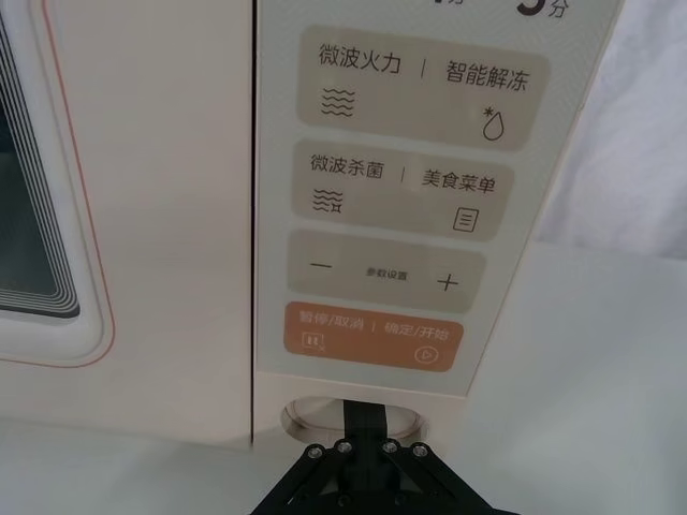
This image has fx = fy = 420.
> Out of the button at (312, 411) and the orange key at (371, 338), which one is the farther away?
The button.
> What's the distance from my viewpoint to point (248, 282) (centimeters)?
13.3 cm.
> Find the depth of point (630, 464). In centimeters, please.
21.4 cm.
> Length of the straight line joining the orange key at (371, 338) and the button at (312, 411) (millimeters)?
45 mm.
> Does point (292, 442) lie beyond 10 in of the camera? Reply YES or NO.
NO.
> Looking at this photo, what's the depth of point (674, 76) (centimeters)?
39.4 cm.
